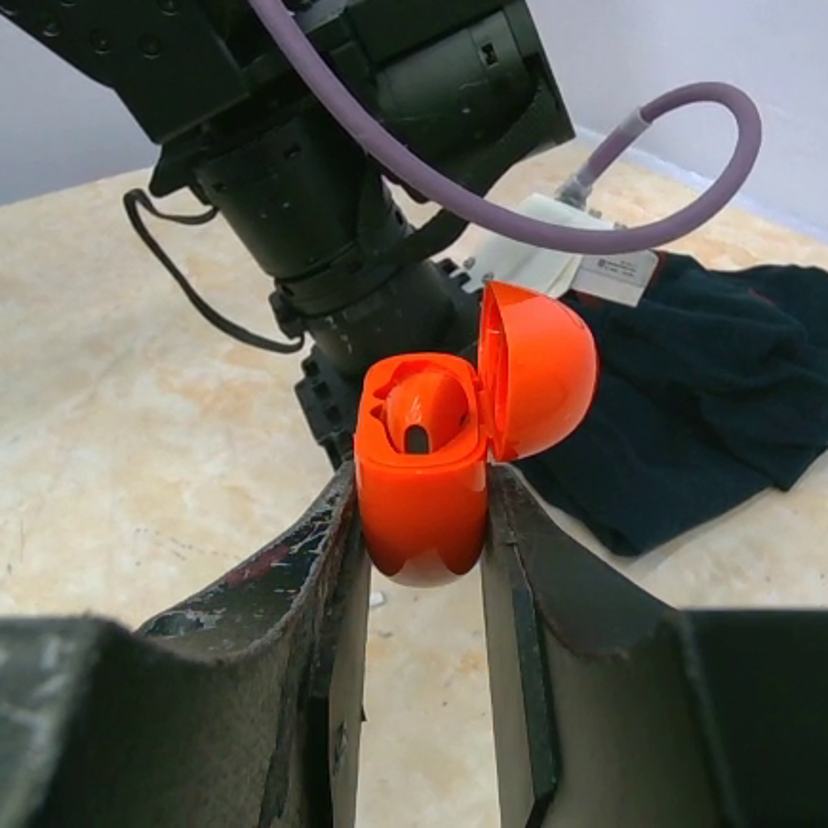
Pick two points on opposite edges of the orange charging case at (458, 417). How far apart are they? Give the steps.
Actual span ≈ 4.8 cm
Opposite edges: (367, 541), (548, 297)
Apparent span = √((548 - 367)² + (541 - 297)²) = 304 px
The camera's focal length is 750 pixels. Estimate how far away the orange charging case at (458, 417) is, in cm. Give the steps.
Distance from the camera = focal length · actual span / apparent span = 750 · 4.8 / 304 = 11.8 cm
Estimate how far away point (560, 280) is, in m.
0.299
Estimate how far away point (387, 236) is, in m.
0.263
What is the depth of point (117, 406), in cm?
44.7
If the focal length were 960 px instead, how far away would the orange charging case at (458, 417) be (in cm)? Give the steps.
Distance from the camera = focal length · actual span / apparent span = 960 · 4.8 / 304 = 15.2 cm
